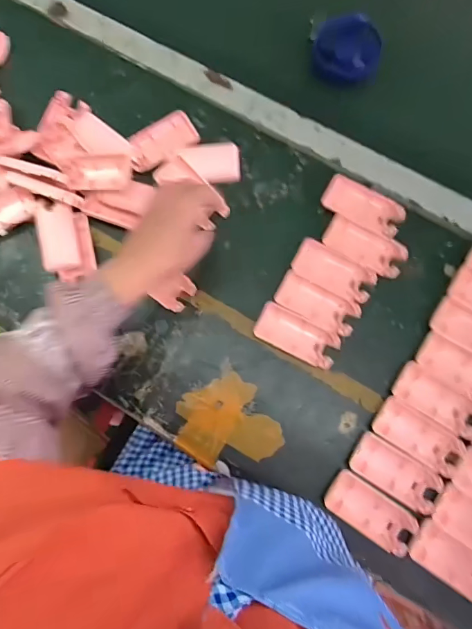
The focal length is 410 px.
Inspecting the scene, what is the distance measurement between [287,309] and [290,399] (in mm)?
106

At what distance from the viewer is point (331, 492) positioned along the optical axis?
1.480ft

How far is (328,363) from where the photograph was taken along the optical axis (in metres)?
0.47

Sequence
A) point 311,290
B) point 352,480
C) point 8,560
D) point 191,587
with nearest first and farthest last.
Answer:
point 8,560 → point 191,587 → point 352,480 → point 311,290

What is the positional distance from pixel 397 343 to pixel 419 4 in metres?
0.82

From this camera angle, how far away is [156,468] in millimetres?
464

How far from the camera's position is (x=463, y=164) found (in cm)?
105.4

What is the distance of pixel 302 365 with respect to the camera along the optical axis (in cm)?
48.8

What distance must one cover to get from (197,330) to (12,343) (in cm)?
21.3

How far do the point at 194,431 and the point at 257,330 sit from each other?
13.7 centimetres

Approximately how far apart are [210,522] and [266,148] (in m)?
0.46

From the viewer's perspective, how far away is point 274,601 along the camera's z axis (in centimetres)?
22.0

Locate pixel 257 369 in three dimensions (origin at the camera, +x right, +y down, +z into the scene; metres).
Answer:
(0.025, 0.065, 0.488)

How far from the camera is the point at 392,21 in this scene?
0.95 meters

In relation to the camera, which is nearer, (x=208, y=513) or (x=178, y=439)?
(x=208, y=513)

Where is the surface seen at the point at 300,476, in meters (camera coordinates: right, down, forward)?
(0.071, 0.181, 0.460)

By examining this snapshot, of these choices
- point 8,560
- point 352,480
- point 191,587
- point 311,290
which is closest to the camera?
point 8,560

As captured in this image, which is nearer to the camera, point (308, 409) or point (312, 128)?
point (308, 409)

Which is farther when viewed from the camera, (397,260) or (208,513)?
(397,260)

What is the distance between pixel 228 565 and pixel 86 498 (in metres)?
0.09

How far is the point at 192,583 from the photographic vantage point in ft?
0.67

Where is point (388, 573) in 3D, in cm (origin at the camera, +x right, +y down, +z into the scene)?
(16.1, 27.5, 44.0)

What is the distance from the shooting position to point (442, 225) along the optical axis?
52.5cm
